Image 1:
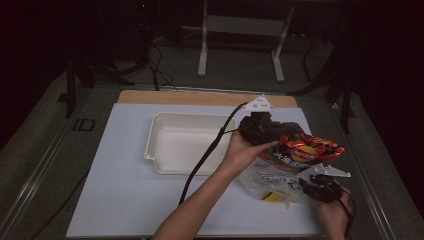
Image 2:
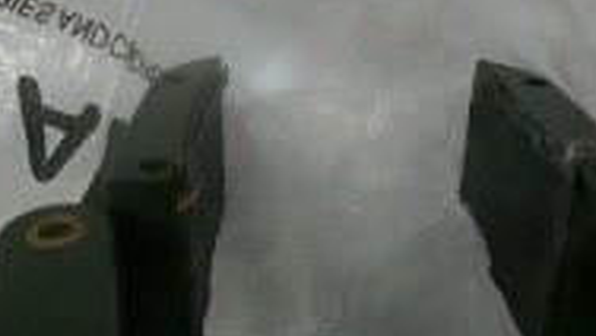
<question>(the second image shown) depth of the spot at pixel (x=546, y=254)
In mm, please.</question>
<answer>80</answer>
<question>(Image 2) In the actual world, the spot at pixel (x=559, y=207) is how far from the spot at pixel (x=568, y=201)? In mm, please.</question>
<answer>2</answer>
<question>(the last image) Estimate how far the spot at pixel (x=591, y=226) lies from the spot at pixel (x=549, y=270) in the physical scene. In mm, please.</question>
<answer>7</answer>
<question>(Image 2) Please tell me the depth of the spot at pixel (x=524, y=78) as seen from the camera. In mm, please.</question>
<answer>96</answer>
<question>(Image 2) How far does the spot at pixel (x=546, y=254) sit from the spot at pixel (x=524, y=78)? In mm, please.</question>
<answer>28</answer>
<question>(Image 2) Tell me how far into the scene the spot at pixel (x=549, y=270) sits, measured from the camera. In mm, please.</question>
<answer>79</answer>
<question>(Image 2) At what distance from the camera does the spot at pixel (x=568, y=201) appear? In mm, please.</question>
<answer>75</answer>
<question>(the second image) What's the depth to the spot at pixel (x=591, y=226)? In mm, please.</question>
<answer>75</answer>
